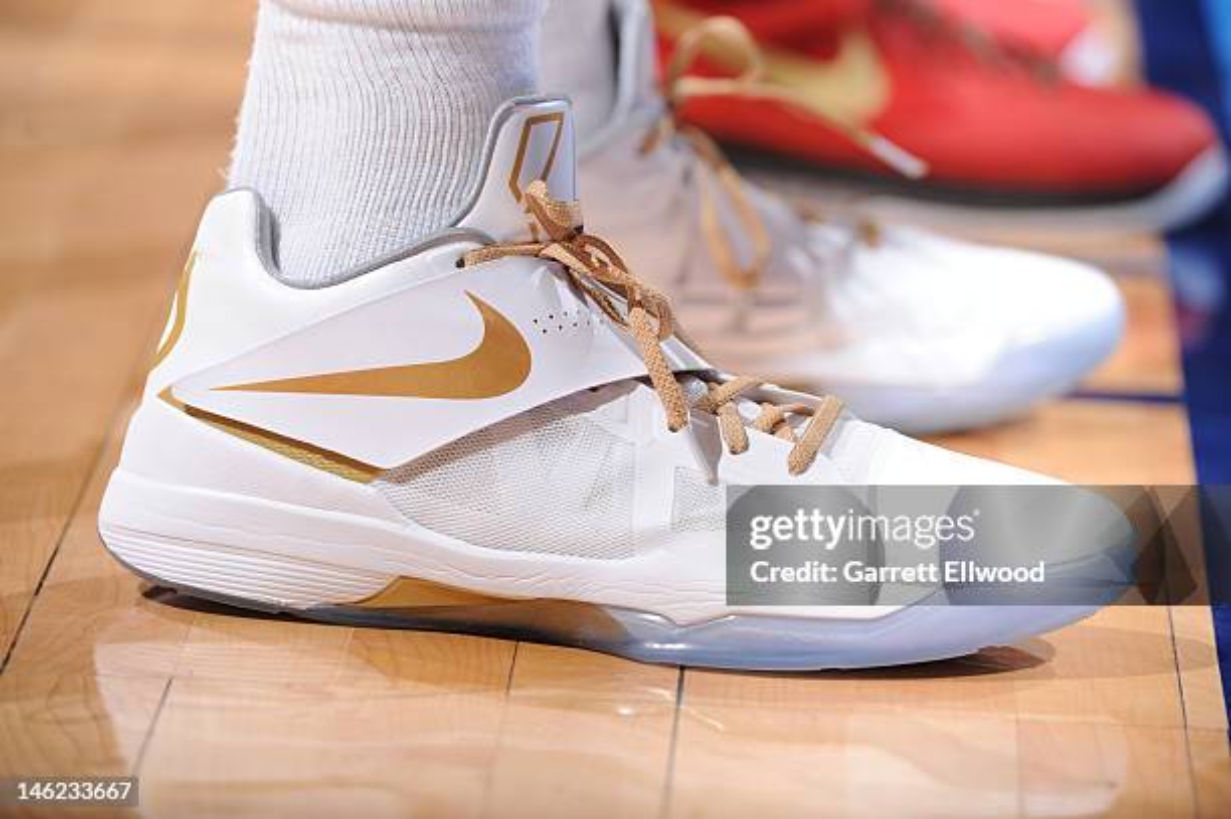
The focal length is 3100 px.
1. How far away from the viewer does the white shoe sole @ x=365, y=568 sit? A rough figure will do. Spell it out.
One hundred two centimetres.
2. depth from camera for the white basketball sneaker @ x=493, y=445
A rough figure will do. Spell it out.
One hundred one centimetres.
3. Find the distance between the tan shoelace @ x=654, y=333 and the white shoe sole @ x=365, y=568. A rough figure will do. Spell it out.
Twelve centimetres.
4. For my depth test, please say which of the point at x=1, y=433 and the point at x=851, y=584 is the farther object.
The point at x=1, y=433.
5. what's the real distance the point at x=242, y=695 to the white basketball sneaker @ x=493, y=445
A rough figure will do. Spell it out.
Eleven centimetres.
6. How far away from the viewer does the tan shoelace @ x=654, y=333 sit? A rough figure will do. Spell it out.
One hundred two centimetres.
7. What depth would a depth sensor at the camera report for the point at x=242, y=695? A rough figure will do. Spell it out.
One hundred centimetres.
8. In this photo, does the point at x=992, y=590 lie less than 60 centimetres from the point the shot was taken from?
No.
